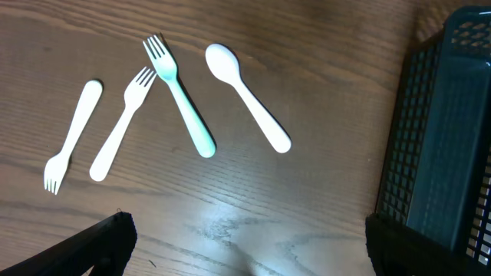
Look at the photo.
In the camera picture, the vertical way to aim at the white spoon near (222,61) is up.
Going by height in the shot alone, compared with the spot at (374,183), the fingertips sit lower.
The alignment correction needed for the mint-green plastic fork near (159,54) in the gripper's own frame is 10.9 cm left and 3.1 cm up.
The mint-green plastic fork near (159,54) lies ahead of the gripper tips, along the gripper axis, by 25.0 cm.
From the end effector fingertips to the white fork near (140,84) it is 27.2 cm.
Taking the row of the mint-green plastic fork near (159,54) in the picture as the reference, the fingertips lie below it.
